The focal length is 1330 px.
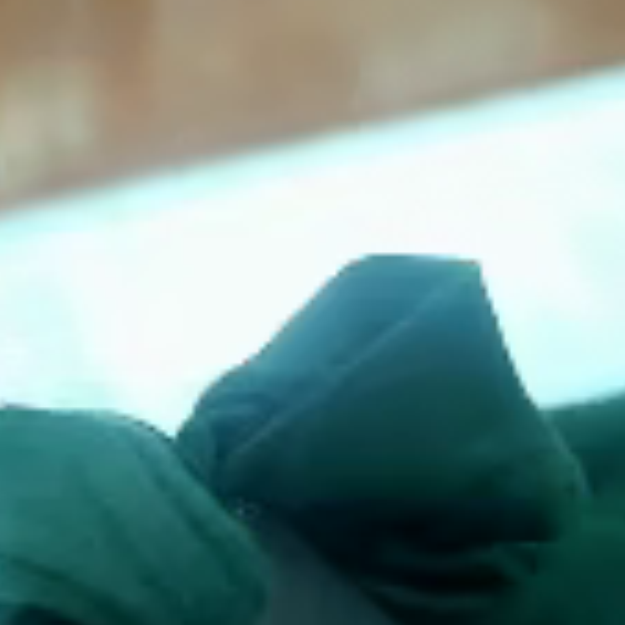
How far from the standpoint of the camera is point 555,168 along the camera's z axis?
3.256 ft

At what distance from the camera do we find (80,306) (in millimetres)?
824

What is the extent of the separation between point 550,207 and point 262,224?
0.695ft

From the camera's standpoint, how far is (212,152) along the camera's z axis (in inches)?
37.07

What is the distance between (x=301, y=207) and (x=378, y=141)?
9.8 centimetres

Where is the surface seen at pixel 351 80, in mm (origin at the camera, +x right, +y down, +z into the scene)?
(29, -178, 1023)

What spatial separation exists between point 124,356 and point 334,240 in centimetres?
18.1

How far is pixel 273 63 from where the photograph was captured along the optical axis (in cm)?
102.0

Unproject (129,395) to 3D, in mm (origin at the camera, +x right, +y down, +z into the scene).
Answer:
(-108, 49, 782)

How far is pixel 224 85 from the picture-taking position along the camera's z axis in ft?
3.261

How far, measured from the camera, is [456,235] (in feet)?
3.038

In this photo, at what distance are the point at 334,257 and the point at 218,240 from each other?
0.078 meters

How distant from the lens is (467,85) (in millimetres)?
1043

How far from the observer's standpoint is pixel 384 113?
1.004 meters

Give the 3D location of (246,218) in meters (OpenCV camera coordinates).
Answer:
(-0.045, -0.064, 0.903)

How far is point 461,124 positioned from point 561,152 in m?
0.077

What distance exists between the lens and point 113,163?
917mm

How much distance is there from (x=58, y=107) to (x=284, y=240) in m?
0.197
